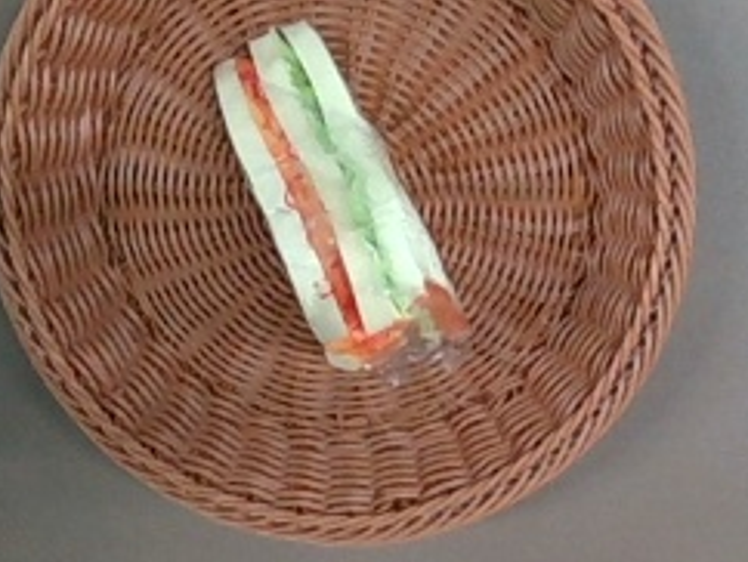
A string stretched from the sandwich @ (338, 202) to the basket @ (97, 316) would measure 150 millimeters.
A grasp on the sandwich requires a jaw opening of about 51 millimeters.
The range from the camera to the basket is 537 millimeters.
